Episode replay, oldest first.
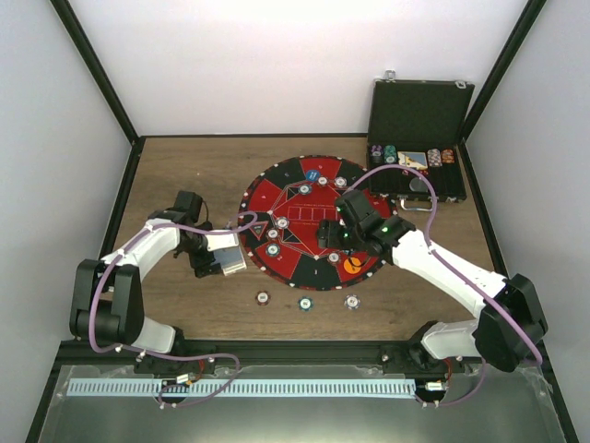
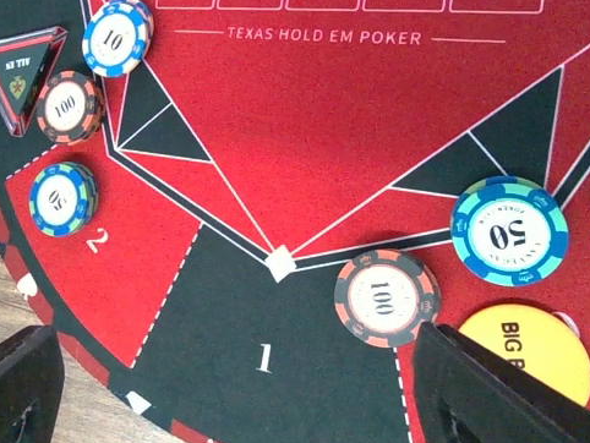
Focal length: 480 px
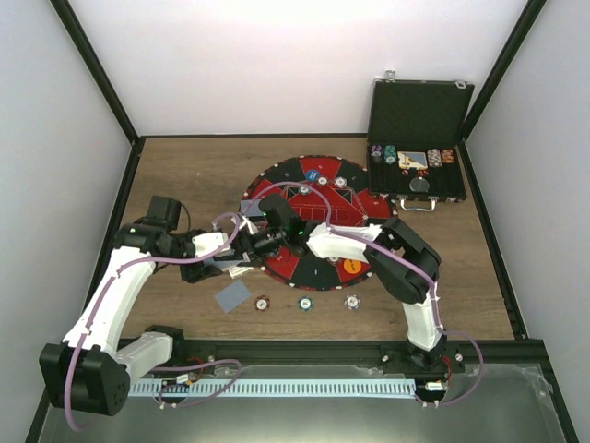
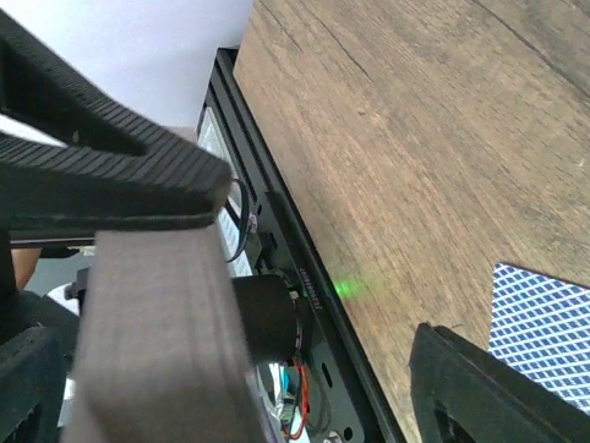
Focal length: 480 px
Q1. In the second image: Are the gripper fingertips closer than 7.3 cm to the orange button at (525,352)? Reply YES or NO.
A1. NO

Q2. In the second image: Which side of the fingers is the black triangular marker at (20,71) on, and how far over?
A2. 13.0 cm to the left

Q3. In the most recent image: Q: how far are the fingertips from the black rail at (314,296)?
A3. 24.1 cm

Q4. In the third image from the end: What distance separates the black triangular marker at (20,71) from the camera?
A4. 28.6 cm

